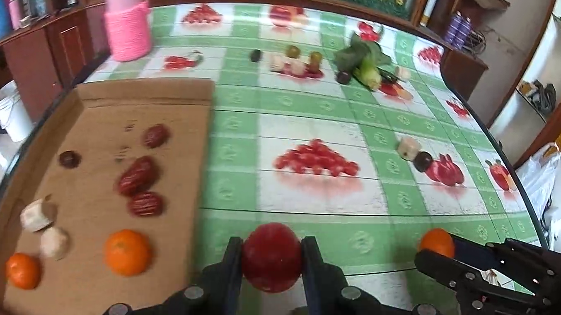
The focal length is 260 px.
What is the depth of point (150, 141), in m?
0.239
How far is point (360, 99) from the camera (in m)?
0.369
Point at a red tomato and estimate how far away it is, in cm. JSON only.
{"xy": [271, 251], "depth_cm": 10.2}
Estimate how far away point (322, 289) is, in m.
0.081
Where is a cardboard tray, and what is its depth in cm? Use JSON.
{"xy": [100, 120], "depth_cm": 26.5}
